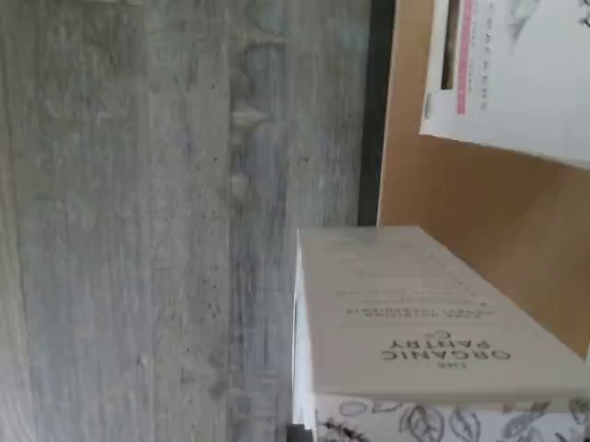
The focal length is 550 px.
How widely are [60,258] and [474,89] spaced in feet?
0.968

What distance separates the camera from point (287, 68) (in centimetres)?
38.2

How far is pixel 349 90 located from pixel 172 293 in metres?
0.194

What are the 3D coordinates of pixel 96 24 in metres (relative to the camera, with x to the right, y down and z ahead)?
(-0.132, -0.133, 0.359)

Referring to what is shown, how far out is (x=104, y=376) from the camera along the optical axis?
41.7 cm

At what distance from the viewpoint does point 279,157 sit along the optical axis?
396 mm

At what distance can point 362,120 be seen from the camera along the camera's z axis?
0.397 metres

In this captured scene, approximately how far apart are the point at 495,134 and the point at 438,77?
0.254 feet

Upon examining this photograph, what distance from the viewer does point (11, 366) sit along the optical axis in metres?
0.406

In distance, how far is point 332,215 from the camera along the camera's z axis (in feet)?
1.351

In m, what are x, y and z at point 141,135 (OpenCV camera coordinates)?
(-0.110, -0.065, 0.379)

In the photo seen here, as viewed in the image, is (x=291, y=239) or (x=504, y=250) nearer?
(x=504, y=250)

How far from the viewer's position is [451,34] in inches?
11.09

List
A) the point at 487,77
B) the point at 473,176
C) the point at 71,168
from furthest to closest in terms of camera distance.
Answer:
the point at 71,168 > the point at 473,176 > the point at 487,77

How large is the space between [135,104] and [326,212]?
15.3 centimetres

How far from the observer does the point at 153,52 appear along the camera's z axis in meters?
0.367

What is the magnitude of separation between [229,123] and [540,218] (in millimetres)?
214

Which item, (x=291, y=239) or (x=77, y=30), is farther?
(x=291, y=239)

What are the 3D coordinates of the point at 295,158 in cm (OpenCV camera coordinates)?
(-0.5, -5.2, 39.8)

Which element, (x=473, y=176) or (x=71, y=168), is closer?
(x=473, y=176)

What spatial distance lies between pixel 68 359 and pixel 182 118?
0.641 feet

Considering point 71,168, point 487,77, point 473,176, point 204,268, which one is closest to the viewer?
point 487,77

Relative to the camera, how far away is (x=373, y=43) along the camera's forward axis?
38.5 centimetres
